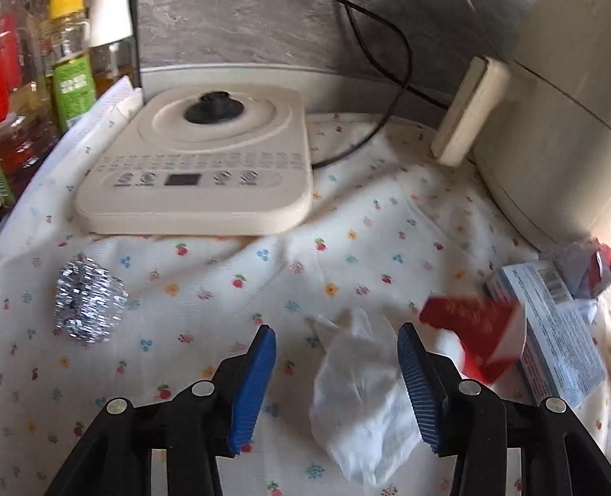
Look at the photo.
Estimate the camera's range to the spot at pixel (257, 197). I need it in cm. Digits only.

18.1

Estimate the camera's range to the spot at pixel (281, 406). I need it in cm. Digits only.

12.8

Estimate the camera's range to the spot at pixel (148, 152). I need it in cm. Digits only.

20.7

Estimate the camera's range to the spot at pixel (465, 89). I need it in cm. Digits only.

20.4

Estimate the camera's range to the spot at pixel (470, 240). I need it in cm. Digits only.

20.3

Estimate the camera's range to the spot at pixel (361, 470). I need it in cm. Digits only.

9.6

